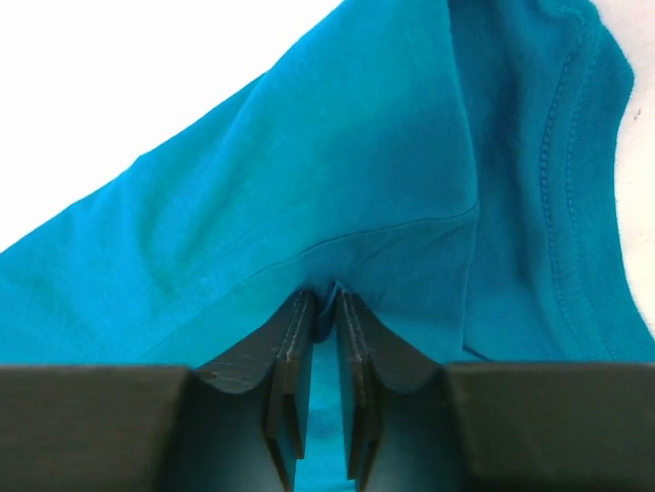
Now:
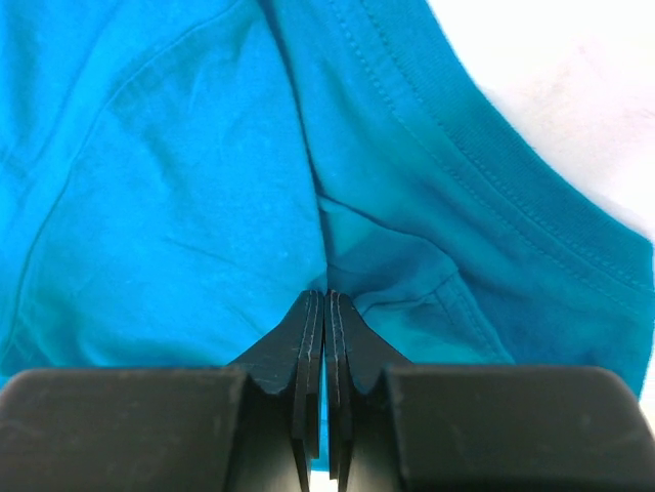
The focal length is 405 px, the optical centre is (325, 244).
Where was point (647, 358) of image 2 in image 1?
out of view
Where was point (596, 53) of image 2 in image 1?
out of view
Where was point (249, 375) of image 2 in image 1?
on the gripper
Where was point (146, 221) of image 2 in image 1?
hidden
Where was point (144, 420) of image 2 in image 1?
on the gripper
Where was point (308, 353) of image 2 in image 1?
on the gripper
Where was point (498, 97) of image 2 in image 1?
[648, 294]
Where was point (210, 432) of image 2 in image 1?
on the gripper
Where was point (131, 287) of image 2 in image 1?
hidden
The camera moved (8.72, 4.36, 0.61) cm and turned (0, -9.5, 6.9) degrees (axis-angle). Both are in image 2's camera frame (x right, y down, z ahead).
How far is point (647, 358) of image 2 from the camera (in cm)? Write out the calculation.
Same point in image 1: out of view, so can't triangulate
Depth by eye ~ 13.7 cm
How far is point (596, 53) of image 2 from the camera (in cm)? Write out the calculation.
Same point in image 1: out of view, so can't triangulate
Depth by eye ~ 10.2 cm
